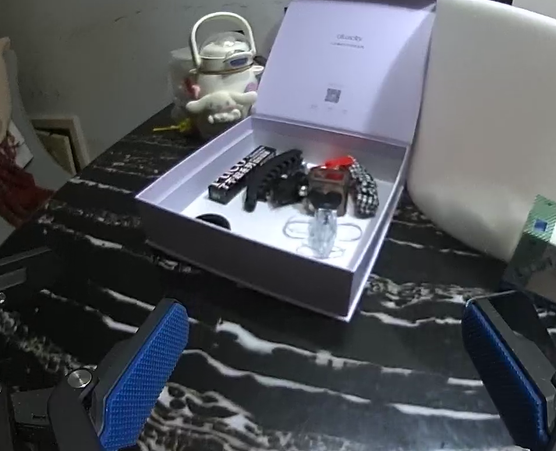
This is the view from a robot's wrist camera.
* **depth reading for the spot at pixel (x=293, y=298) (millimetres):** 300
* **viewer distance to the spot at pixel (x=552, y=331) (millimetres):** 243
* **the spot at pixel (x=287, y=436)–the spot at pixel (x=411, y=362) distance (millimetres):** 109
* **the spot at pixel (x=287, y=436) depth (millimetres):** 211
* **which farther the spot at pixel (x=411, y=362) or the spot at pixel (x=454, y=164):** spot at pixel (x=454, y=164)
